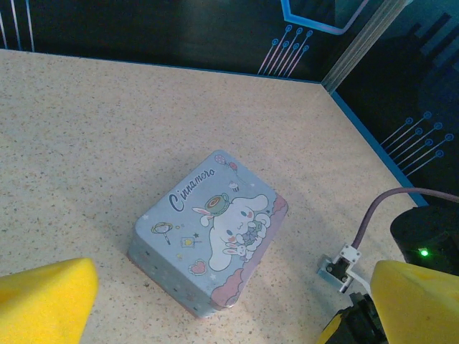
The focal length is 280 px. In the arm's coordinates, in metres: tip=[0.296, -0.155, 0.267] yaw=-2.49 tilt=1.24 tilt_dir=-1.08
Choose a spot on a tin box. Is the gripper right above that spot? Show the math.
Tin box: pixel (215, 236)
Spot straight below the gripper: below the picture
Error right in the picture ≈ 0.057 m
Error up in the picture ≈ 0.115 m
Picture right, in the arm's axes = (cos(yaw), sin(yaw)) = (cos(-2.49), sin(-2.49)) = (-0.795, -0.606)
Picture up, in the arm's axes = (-sin(yaw), cos(yaw)) = (0.606, -0.795)
Move = error right × picture right + error up × picture up = 0.057 × (-0.795, -0.606) + 0.115 × (0.606, -0.795) = (0.024, -0.126) m
Goal = tip + move = (0.296, -0.155) + (0.024, -0.126) = (0.320, -0.281) m
Distance to move = √(0.024² + (-0.126)²) = 0.128 m
Lined up (within 0.02 m)? 0.128 ≥ 0.02, so no
